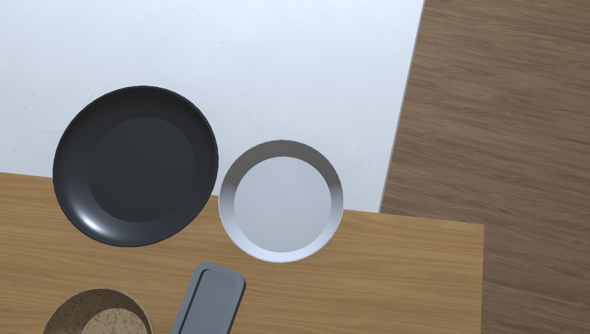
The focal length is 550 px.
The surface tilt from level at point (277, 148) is 63 degrees.
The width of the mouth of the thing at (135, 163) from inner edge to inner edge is 0.166 m.
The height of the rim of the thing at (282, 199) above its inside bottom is 0.022 m.
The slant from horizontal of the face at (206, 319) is 0 degrees.
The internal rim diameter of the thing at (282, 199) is 0.122 m.
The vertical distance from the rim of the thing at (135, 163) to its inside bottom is 0.020 m.
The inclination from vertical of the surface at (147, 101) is 61 degrees.
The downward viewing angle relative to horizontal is 75 degrees.
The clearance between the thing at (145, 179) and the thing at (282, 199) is 0.008 m.
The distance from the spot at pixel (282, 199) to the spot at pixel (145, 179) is 0.145 m.
